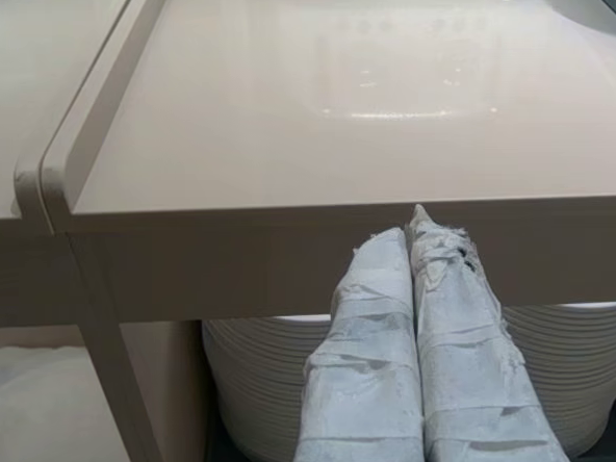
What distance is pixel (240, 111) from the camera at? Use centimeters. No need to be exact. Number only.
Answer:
51
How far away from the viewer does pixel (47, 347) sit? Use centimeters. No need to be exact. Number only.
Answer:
95
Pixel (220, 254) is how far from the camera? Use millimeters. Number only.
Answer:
436
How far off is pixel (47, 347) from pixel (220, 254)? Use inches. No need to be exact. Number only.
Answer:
24
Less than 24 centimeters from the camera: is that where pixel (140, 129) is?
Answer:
No.
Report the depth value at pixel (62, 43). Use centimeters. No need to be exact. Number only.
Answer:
63
